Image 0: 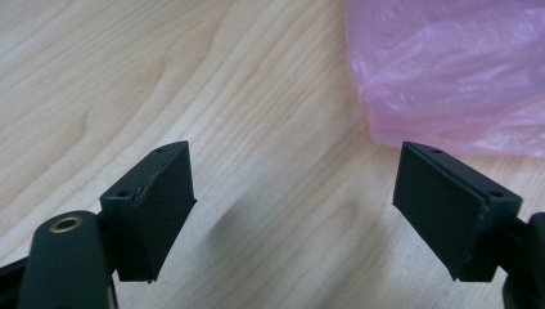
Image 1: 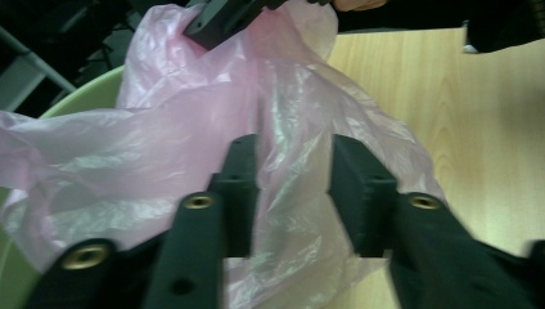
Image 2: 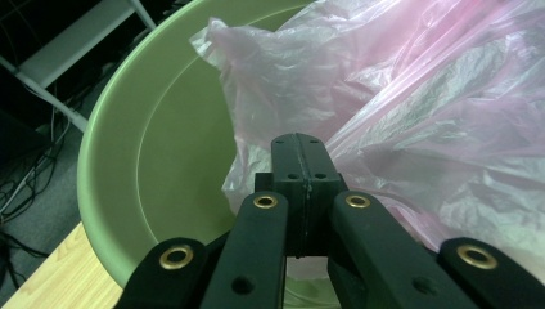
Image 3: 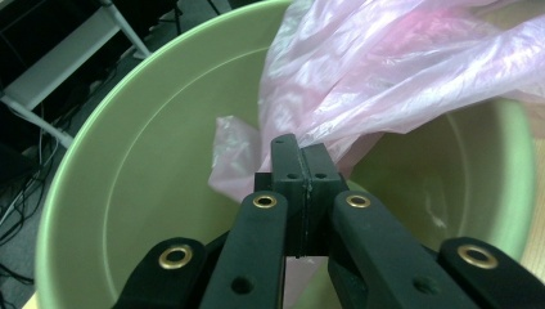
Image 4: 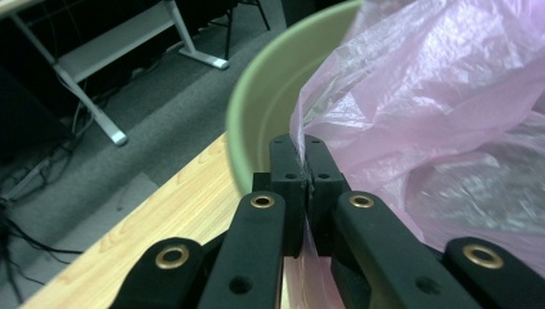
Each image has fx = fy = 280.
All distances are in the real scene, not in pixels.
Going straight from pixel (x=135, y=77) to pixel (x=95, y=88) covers 27 cm.
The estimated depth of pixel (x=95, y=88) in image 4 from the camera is 175 cm.
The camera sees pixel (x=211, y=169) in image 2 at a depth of 22 cm.
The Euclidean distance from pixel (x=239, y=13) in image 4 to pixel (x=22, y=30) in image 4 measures 148 cm.
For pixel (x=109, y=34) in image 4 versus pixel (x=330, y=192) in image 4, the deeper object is pixel (x=109, y=34) in image 4.
